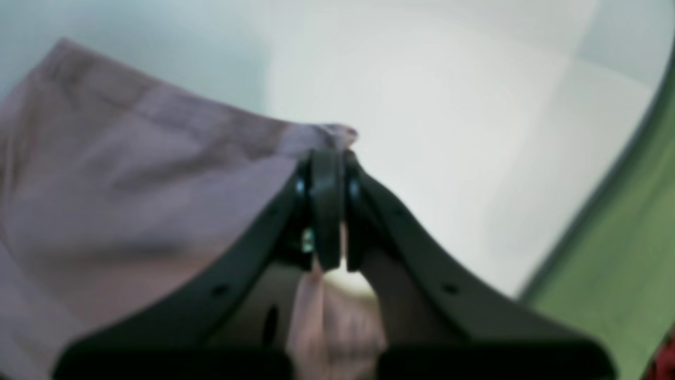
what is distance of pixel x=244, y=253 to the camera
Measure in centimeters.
6.9
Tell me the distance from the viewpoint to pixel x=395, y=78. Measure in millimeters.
172
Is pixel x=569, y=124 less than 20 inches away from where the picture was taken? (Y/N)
Y
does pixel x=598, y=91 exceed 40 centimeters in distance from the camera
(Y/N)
N
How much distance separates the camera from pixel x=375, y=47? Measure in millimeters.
164
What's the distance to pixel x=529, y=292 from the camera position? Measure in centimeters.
24.7
